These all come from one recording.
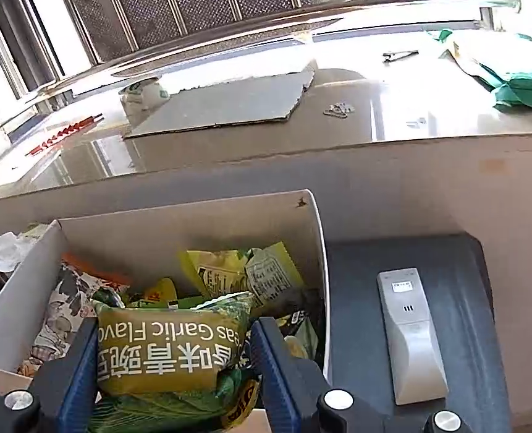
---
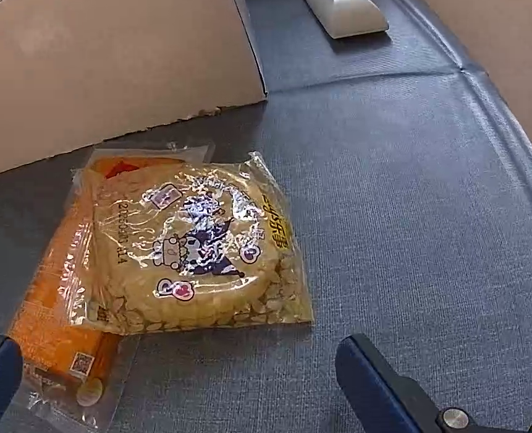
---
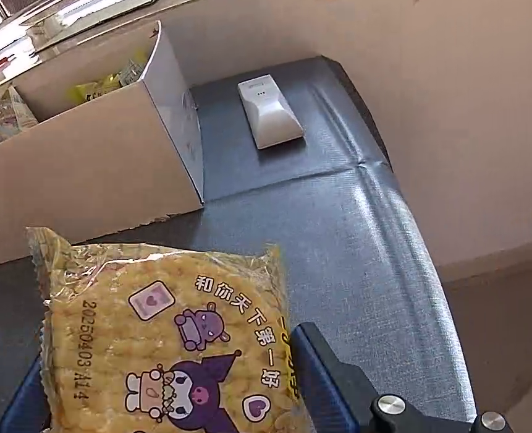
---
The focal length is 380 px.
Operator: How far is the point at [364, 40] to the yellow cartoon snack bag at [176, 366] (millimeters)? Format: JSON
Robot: {"result_mm": 507}
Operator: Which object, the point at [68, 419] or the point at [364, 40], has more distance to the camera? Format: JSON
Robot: {"result": "point at [364, 40]"}
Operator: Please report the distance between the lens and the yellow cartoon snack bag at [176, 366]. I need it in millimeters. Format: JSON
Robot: {"result_mm": 94}
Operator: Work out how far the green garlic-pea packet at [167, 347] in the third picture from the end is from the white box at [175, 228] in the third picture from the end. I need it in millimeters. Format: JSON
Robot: {"result_mm": 271}
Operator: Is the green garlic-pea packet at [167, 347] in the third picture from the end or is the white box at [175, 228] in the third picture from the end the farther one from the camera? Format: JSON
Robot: {"result": "white box"}
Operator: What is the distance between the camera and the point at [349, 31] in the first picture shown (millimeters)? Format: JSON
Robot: {"result_mm": 810}
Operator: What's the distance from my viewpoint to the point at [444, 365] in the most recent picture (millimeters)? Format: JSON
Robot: {"result_mm": 179}
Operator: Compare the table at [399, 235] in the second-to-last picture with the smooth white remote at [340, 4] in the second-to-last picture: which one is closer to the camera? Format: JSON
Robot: {"result": "table"}
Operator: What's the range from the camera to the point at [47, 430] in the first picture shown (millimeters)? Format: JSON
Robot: {"result_mm": 60}
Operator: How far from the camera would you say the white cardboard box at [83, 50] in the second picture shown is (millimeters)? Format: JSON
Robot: {"result_mm": 180}
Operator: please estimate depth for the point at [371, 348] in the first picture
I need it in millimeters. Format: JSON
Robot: {"result_mm": 321}
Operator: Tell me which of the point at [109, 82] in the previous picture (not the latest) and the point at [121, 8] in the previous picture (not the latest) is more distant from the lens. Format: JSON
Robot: {"result": "point at [109, 82] in the previous picture (not the latest)"}
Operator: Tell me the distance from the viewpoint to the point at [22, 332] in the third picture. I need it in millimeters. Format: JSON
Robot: {"result_mm": 249}
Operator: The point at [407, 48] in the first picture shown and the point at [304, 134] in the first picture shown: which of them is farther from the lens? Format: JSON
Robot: {"result": "point at [407, 48] in the first picture shown"}
